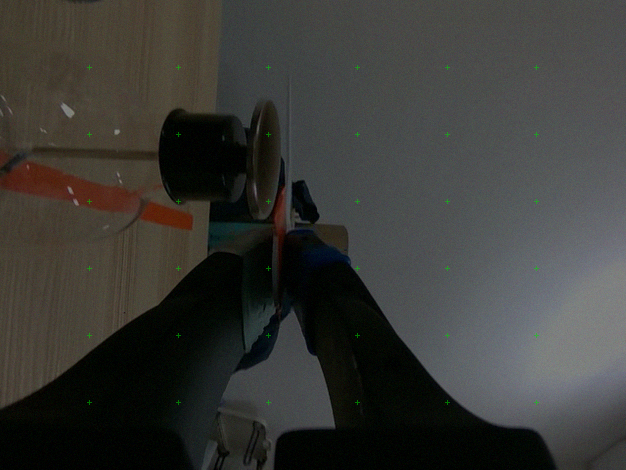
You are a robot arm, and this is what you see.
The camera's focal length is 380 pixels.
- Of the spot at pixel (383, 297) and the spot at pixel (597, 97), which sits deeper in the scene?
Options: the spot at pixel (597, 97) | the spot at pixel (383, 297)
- the spot at pixel (383, 297)
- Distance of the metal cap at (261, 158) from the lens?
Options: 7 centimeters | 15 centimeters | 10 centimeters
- 15 centimeters
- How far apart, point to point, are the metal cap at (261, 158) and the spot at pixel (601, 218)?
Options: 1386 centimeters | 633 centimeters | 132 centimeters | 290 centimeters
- 132 centimeters
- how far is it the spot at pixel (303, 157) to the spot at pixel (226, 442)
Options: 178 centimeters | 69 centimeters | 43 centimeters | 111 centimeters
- 178 centimeters
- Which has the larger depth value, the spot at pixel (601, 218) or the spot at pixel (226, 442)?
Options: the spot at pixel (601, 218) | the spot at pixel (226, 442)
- the spot at pixel (226, 442)
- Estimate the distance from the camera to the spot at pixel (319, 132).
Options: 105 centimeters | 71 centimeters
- 105 centimeters
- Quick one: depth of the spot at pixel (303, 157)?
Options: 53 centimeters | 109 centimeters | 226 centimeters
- 109 centimeters
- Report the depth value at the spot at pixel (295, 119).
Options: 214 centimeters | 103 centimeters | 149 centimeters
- 103 centimeters
